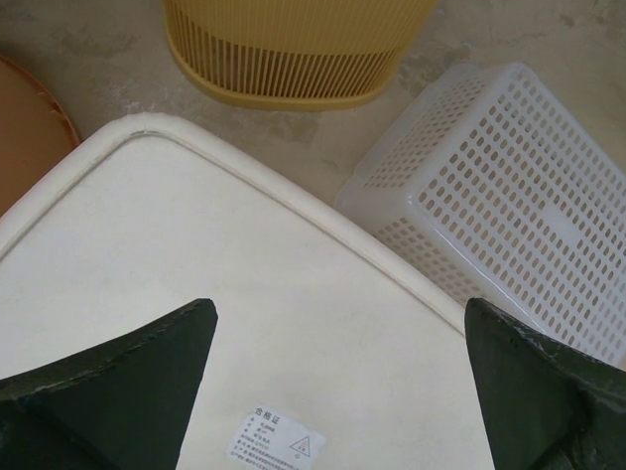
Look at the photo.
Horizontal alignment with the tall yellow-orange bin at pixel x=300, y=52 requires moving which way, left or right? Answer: Left
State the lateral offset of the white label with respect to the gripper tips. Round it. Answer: Left by 4 cm
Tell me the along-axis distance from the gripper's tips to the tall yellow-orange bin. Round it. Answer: Approximately 26 cm
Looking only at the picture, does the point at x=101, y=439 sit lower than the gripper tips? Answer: Yes
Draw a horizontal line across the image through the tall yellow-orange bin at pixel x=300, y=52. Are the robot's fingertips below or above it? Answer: Below
